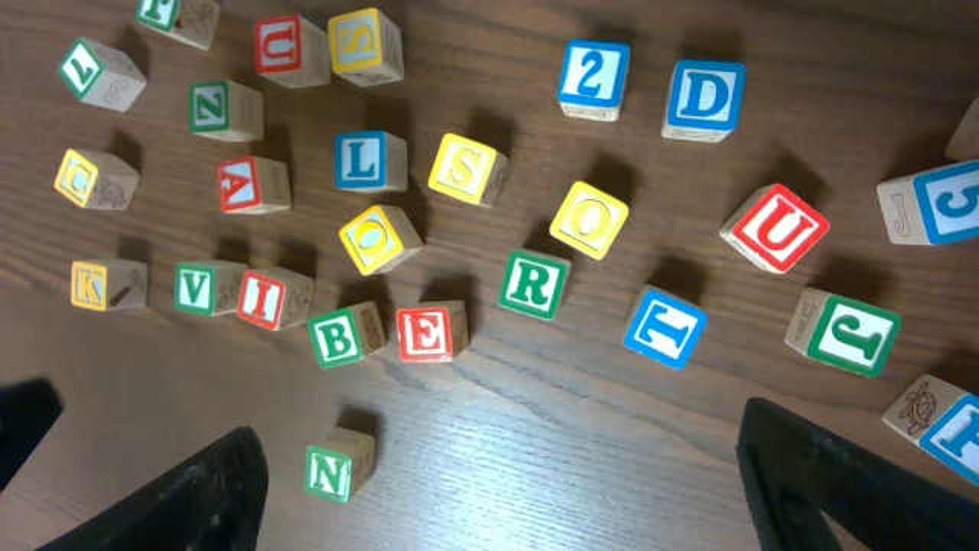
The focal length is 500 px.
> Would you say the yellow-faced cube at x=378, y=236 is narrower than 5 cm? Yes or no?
Yes.
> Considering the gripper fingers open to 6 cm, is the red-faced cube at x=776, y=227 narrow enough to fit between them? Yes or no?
Yes.
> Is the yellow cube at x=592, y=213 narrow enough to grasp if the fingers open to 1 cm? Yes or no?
No.
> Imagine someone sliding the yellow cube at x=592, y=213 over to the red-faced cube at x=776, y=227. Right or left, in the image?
Right.
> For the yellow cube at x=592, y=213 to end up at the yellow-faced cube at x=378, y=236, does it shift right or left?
Left.
